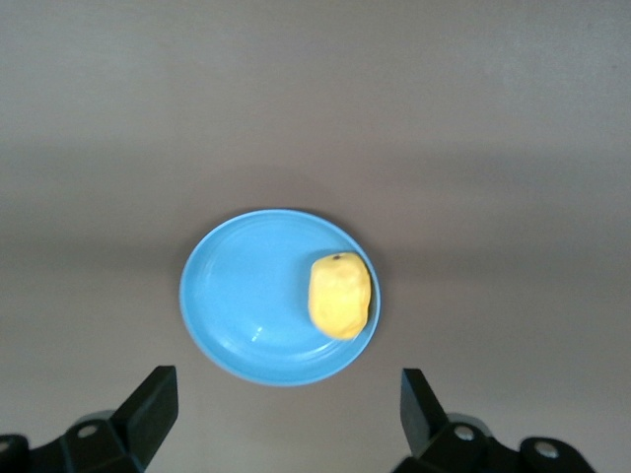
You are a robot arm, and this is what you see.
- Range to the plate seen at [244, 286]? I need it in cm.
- 39.8 cm, roughly.
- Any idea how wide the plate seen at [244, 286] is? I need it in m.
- roughly 0.203 m
